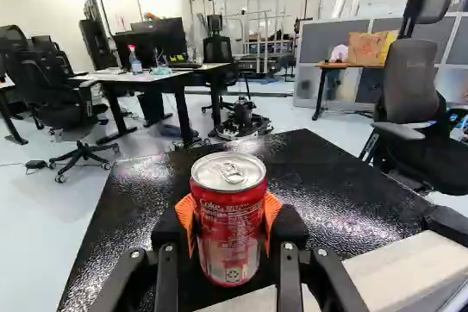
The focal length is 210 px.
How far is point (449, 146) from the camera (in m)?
1.105
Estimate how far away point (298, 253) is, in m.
0.123
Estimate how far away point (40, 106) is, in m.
1.548
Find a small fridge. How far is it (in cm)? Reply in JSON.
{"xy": [325, 198], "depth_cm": 30.4}
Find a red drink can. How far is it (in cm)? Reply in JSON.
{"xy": [228, 248], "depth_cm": 15.7}
